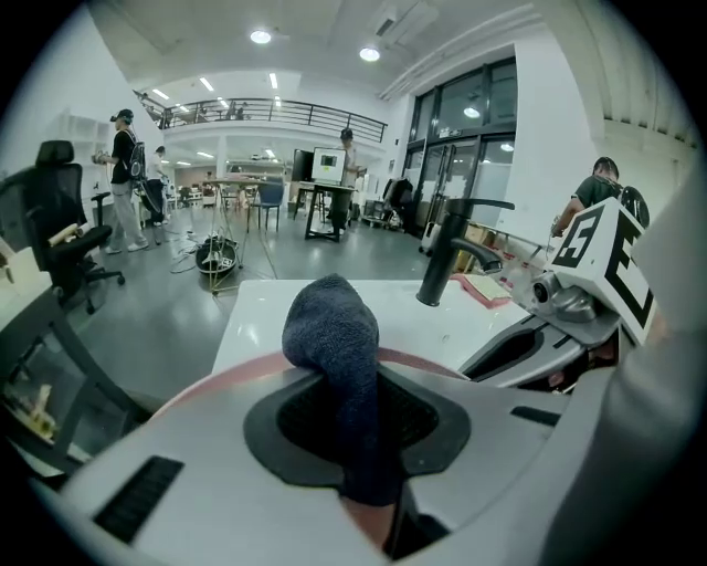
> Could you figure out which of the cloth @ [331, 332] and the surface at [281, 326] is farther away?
It's the surface at [281, 326].
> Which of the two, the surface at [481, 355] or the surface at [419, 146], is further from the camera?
I'd go with the surface at [419, 146].
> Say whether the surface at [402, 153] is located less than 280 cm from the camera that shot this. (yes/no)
no
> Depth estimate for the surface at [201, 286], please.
Around 93.3 cm.
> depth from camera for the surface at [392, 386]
Somewhere near 7.4 cm.
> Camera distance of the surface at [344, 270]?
Close to 167.2 cm.
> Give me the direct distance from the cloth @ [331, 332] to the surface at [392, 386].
Close to 4.1 cm.
